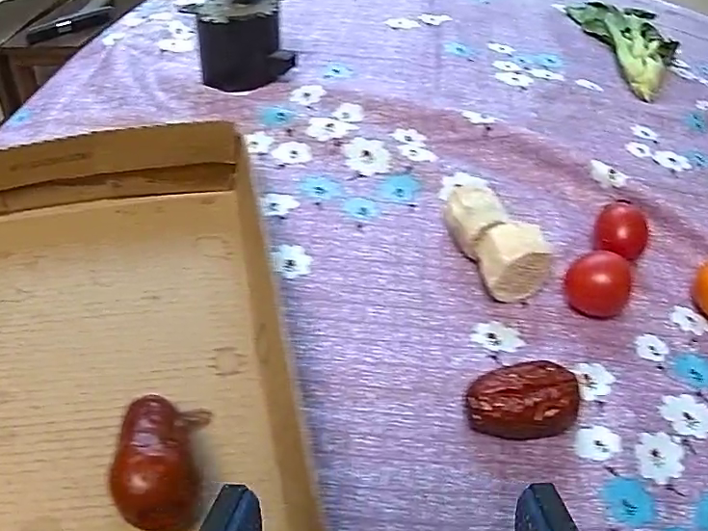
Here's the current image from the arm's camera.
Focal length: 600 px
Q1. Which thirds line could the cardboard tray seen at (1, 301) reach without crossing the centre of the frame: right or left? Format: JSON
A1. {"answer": "left"}

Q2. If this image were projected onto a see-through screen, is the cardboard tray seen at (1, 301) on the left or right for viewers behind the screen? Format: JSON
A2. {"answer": "right"}

